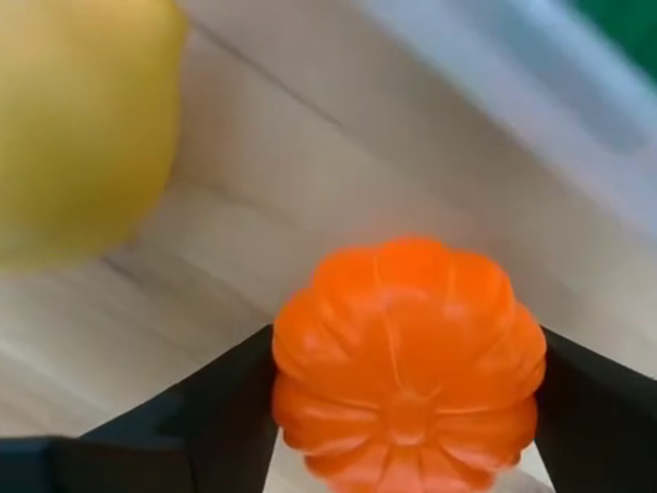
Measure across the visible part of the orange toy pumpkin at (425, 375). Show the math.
Actual span ≈ 4.6 cm
Edges: (275, 375), (543, 375)
Span in pixels = 543 − 275 = 268 px
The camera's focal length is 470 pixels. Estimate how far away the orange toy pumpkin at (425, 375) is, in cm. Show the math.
Distance = focal length × actual span ÷ span in pixels = 470 × 4.6 ÷ 268 = 8.1 cm
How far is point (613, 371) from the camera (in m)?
0.077
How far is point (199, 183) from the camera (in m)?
0.100
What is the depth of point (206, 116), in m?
0.097
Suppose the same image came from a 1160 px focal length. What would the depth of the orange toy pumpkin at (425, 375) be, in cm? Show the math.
Distance = focal length × actual span ÷ span in pixels = 1160 × 4.6 ÷ 268 = 19.9 cm
